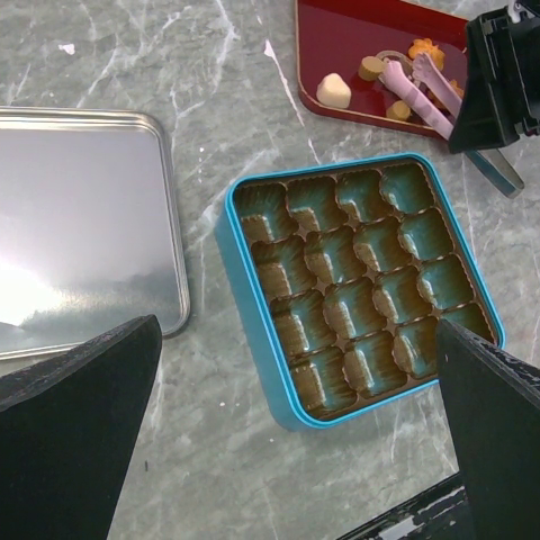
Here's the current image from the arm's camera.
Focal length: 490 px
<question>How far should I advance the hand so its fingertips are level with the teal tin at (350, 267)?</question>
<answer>0.174 meters</answer>
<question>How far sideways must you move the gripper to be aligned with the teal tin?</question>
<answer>right 0.033 meters</answer>
